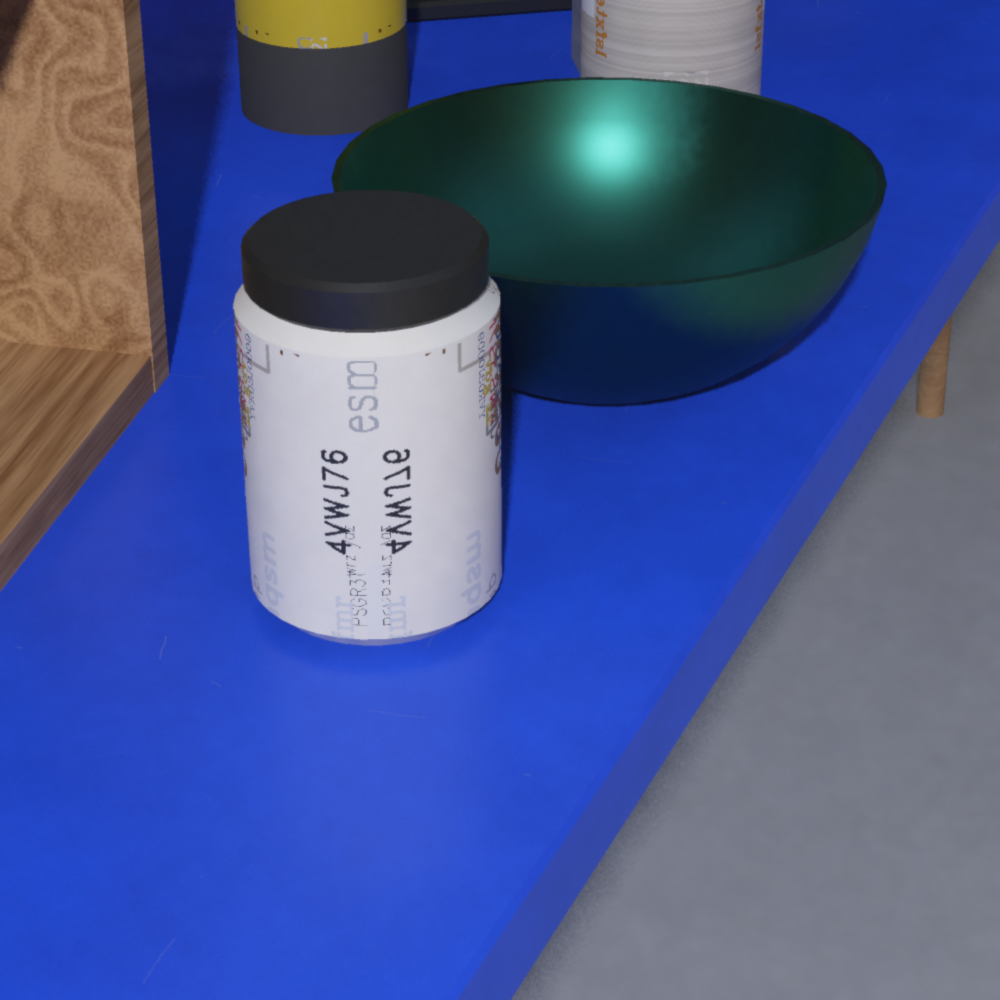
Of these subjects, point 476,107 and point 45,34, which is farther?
point 476,107

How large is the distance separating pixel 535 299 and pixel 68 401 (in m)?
0.167

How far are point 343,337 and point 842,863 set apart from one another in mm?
1301

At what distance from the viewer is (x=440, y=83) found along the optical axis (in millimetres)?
1148

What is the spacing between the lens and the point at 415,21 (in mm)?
1224

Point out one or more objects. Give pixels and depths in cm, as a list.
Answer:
- bowl (636, 220): 95.0 cm

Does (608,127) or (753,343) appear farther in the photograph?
(608,127)

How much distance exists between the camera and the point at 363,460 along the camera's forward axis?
693 mm

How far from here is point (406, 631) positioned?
723mm

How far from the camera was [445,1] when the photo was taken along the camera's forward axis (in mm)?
1223

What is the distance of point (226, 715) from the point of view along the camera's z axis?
0.699 metres

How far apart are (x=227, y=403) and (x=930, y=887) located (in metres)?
1.141

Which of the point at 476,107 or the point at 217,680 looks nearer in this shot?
the point at 217,680

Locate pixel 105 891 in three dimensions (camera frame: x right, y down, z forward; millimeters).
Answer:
(-101, 100, 631)

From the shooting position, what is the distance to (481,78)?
1.154m

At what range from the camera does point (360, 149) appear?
0.895 m

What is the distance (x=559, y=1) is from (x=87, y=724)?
639 mm

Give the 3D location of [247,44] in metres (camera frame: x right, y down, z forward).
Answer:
(-0.111, -0.200, 1.088)
